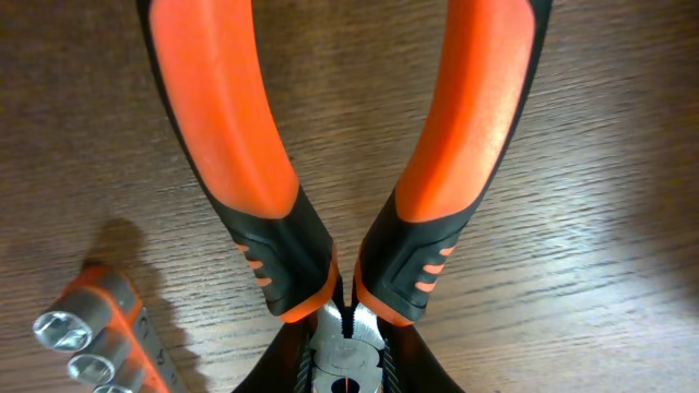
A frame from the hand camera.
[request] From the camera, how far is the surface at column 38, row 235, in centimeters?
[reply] 11.4 centimeters
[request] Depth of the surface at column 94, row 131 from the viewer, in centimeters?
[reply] 10.1 centimeters
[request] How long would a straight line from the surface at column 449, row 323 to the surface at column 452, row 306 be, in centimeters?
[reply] 0.9 centimeters
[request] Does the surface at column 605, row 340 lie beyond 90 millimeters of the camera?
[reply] yes
